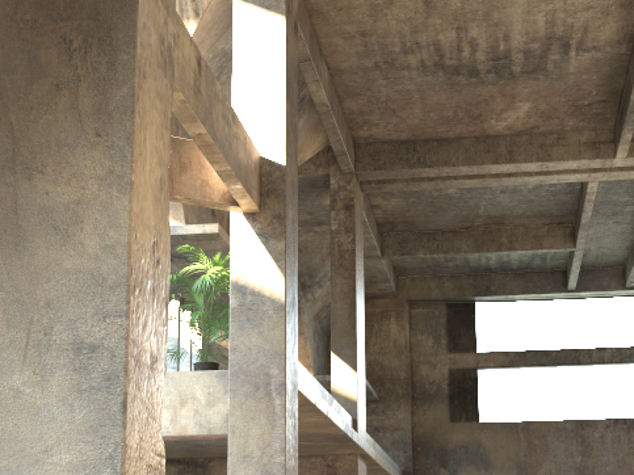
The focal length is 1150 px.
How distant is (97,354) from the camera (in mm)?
5256

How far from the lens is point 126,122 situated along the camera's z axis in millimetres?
5572

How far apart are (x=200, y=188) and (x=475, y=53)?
6437 mm

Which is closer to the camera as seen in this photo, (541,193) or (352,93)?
(352,93)

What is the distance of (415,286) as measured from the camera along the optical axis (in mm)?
29163

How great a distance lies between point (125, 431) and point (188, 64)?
5426 mm

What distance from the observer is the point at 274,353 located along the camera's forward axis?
1222 centimetres

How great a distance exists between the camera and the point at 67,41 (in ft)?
18.9

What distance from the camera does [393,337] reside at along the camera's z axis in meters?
28.9

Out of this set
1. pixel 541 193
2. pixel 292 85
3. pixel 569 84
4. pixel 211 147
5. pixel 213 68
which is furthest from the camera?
pixel 541 193

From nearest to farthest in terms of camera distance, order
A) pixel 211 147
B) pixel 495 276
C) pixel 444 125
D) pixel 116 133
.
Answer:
pixel 116 133 → pixel 211 147 → pixel 444 125 → pixel 495 276

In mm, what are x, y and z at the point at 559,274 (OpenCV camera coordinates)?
(6087, 938, 28642)

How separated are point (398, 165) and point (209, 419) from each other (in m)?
8.91

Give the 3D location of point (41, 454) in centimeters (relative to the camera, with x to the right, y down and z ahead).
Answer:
(-123, 97, 516)

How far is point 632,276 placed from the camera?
2718 cm

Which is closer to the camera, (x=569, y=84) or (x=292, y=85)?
(x=292, y=85)

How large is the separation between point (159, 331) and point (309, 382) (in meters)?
9.47

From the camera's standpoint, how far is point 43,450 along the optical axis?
5168 mm

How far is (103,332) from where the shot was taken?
17.3 feet

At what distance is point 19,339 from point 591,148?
15.9 meters

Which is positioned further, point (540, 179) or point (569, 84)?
point (540, 179)

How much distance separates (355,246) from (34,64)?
1453cm

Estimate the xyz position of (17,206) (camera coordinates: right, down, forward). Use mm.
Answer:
(-1400, -137, 5535)
